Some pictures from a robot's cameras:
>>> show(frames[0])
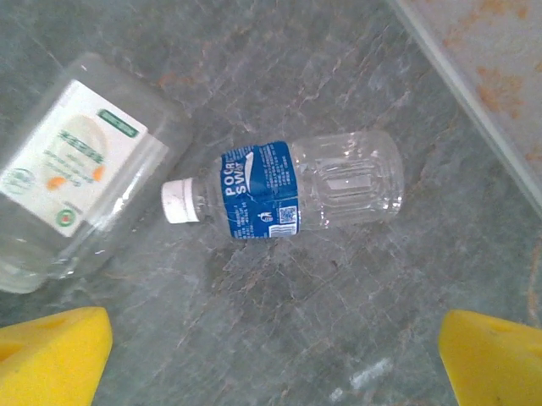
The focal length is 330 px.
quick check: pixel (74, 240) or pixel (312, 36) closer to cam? Pixel (74, 240).
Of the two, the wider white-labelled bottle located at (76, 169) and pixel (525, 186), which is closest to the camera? The wider white-labelled bottle located at (76, 169).
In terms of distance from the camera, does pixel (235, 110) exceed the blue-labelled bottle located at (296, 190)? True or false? True.
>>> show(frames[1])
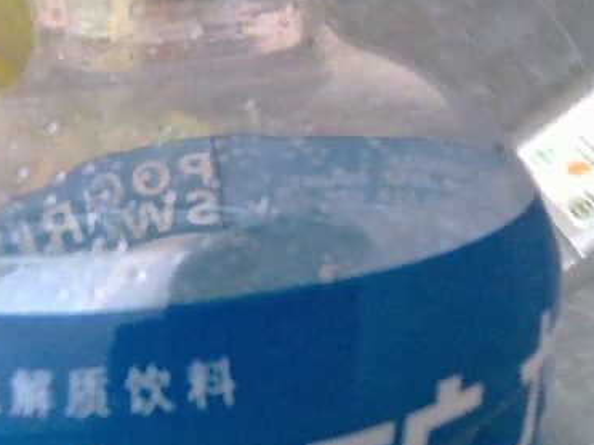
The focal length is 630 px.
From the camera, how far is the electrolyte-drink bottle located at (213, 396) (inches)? 1.9 inches.
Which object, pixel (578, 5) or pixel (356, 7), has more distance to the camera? Pixel (356, 7).
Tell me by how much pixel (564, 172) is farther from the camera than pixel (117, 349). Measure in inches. 12.3 inches.
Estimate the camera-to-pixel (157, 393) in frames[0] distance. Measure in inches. 9.8 inches.
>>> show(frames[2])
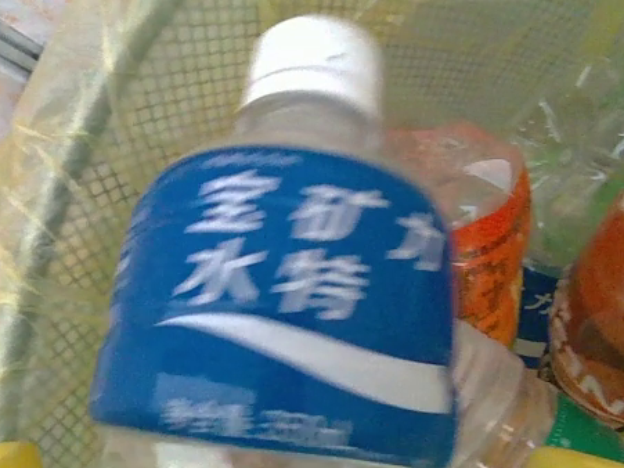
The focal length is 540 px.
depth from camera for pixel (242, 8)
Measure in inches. 4.7 inches.
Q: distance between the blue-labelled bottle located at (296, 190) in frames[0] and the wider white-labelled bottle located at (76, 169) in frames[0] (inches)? 5.6 inches.
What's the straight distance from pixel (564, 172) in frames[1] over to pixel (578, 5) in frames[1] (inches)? 6.2 inches.
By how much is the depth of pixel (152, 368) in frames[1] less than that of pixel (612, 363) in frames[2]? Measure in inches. 3.1 inches.
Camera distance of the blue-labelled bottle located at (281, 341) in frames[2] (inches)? 3.0 inches.
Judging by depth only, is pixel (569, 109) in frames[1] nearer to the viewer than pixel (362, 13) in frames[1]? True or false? True.
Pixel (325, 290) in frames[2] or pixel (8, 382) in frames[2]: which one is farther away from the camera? Pixel (8, 382) in frames[2].
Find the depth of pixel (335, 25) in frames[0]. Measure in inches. 11.4 inches.
